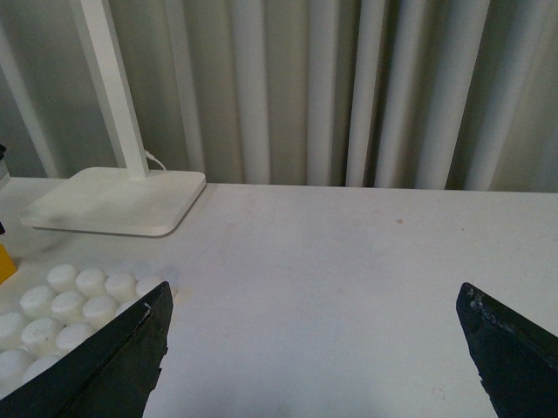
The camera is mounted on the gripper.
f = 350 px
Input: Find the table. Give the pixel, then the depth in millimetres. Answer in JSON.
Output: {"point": [331, 252], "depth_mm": 390}
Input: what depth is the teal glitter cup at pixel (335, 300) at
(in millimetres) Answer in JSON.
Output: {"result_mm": null}
